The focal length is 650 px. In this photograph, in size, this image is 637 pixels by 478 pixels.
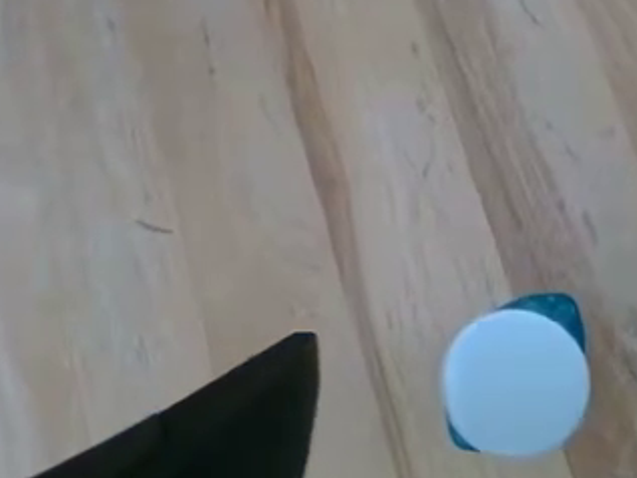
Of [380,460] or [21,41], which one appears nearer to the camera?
[380,460]

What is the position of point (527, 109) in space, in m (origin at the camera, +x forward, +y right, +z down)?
(0.189, 0.063, -0.039)

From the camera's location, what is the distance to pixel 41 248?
9.23 inches

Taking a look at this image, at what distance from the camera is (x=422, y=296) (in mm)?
191

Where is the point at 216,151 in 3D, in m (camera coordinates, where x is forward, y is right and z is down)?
(0.219, -0.032, -0.028)

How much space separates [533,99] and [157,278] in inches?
5.15

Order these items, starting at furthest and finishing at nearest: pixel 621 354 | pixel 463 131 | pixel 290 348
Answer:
pixel 463 131, pixel 621 354, pixel 290 348

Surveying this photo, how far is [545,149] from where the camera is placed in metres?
0.19

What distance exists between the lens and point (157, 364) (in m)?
0.21

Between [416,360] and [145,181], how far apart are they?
107 mm

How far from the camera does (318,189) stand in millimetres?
206

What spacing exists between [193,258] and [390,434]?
8.3cm

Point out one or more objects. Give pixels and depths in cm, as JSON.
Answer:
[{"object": "cap", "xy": [515, 380], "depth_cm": 9.6}]

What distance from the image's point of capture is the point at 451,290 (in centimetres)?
18.8

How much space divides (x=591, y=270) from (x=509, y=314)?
0.09 metres

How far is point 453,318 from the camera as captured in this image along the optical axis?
0.19 m

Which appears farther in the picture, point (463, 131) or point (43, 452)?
point (43, 452)

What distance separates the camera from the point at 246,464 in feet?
0.25
